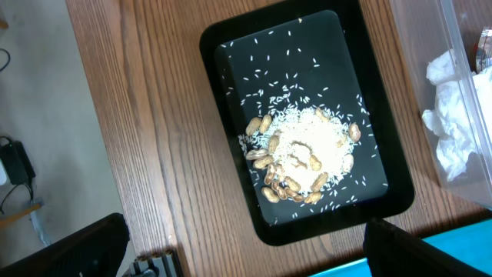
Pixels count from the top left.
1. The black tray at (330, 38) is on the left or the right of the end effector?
Right
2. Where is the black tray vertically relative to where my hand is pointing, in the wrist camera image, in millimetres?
48 mm up
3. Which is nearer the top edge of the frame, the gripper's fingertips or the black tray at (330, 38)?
The black tray at (330, 38)
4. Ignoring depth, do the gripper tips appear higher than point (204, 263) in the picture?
Yes
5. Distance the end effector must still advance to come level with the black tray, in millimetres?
271 mm
